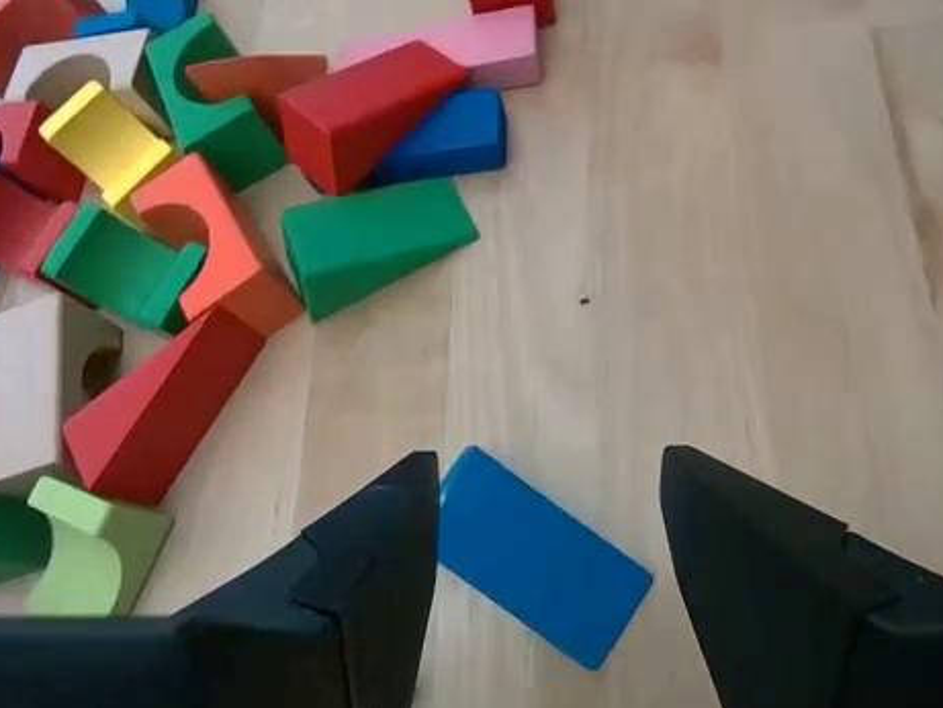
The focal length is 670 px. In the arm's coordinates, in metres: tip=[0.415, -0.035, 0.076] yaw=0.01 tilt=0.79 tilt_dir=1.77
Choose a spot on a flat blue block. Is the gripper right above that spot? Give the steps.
Flat blue block: at (543, 553)
Spot straight below the gripper: (577, 557)
Gap right in the image ≈ -0.009 m
Gap up in the image ≈ 0.001 m
Image right, in the arm's axes = (cos(yaw), sin(yaw)) = (cos(0.01), sin(0.01)) = (1.000, 0.010)
Image up, in the arm's axes = (-sin(yaw), cos(yaw)) = (-0.010, 1.000)
Move = gap right × image right + gap up × image up = -0.009 × (1.000, 0.010) + 0.001 × (-0.010, 1.000) = (-0.009, 0.001) m
Target = tip + move = (0.415, -0.035) + (-0.009, 0.001) = (0.406, -0.034) m
Distance to move = √((-0.009)² + 0.001²) = 0.009 m
Lined up (within 0.02 m)? 0.009 < 0.02, so yes
